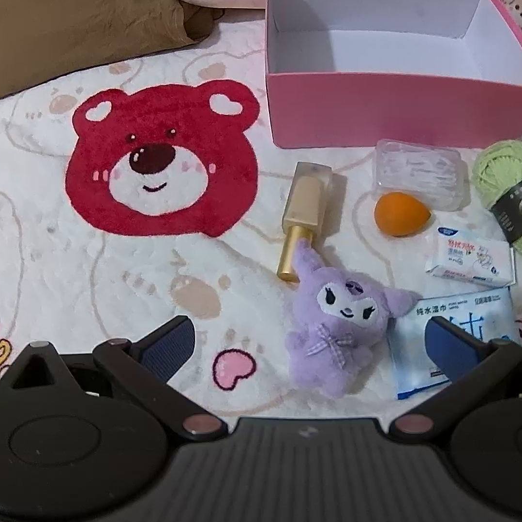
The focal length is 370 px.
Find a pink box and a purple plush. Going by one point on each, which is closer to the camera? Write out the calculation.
Pink box: at (373, 53), depth ≈ 41.2 cm
Purple plush: at (344, 313), depth ≈ 28.2 cm
Depths: 28.2 < 41.2
Answer: purple plush
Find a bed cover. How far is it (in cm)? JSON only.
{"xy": [13, 265], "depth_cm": 28.5}
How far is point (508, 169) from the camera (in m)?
0.315
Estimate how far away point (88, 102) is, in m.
0.367
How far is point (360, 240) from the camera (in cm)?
32.6
